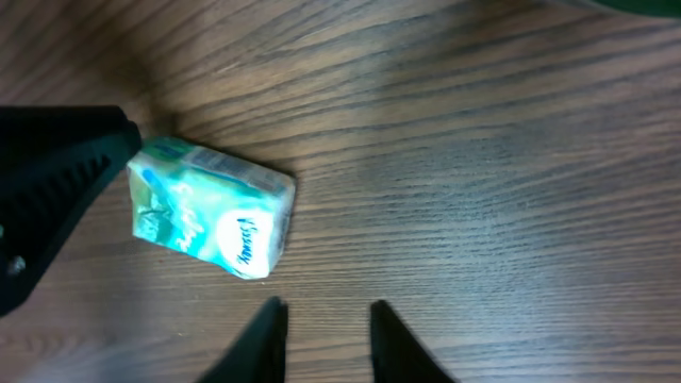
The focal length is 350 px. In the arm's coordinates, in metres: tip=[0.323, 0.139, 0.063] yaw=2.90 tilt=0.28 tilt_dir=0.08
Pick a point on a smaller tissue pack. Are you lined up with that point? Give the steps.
Smaller tissue pack: at (211, 200)
Going straight down, the gripper lands at: (379, 191)
Gap right in the image ≈ -0.068 m
Gap up in the image ≈ 0.001 m
Image right, in the arm's axes = (cos(yaw), sin(yaw)) = (cos(2.90), sin(2.90)) = (-0.971, 0.239)
Image up, in the arm's axes = (-sin(yaw), cos(yaw)) = (-0.239, -0.971)
Move = gap right × image right + gap up × image up = -0.068 × (-0.971, 0.239) + 0.001 × (-0.239, -0.971) = (0.066, -0.017) m
New position = tip + move = (0.323, 0.139) + (0.066, -0.017) = (0.389, 0.122) m
Distance to move = √(0.066² + (-0.017)²) = 0.068 m
Lined up (within 0.02 m)? 0.068 ≥ 0.02, so no
